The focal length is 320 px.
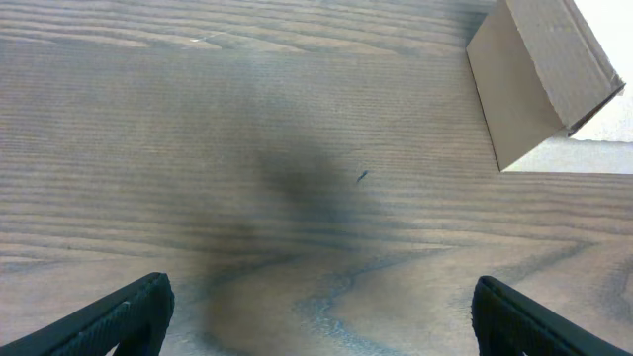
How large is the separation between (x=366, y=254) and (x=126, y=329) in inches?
6.40

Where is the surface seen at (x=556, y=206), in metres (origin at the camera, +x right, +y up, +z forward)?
(0.183, -0.021, 0.246)

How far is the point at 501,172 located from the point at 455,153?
0.039 meters

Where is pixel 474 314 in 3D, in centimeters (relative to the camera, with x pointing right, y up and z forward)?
(4.6, -4.0, 9.4)

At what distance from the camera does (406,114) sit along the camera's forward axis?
270 millimetres

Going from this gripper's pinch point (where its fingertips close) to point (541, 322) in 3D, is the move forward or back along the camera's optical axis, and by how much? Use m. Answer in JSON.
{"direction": "back", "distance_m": 0.028}

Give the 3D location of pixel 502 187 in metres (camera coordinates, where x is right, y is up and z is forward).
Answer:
(0.143, -0.007, 0.249)

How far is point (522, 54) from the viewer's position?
0.755 feet

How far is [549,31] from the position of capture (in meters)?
0.205

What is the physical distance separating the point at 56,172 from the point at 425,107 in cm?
28.6

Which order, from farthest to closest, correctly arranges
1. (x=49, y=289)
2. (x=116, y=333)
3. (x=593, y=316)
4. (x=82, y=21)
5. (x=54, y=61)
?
(x=82, y=21), (x=54, y=61), (x=593, y=316), (x=49, y=289), (x=116, y=333)

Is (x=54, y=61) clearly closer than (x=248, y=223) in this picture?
No

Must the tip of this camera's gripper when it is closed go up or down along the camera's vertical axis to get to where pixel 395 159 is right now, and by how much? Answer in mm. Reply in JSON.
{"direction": "up", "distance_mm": 49}

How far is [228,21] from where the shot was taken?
0.978 ft

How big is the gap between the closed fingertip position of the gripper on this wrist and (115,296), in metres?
0.052

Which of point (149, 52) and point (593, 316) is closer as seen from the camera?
point (593, 316)

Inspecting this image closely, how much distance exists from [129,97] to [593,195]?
1.241ft

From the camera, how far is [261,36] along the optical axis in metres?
0.294

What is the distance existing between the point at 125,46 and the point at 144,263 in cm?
19.2

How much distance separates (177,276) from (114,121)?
0.434 feet

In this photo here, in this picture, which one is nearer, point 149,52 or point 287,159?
point 287,159

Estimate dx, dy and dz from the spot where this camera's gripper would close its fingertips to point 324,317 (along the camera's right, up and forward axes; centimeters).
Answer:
(0.4, -5.3, 10.4)

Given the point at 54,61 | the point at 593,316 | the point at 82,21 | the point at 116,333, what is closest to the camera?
the point at 116,333

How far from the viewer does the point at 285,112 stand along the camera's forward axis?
0.855 ft

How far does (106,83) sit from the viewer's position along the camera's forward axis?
0.257m

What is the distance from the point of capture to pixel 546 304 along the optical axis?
214 millimetres

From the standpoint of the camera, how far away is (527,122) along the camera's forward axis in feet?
0.736
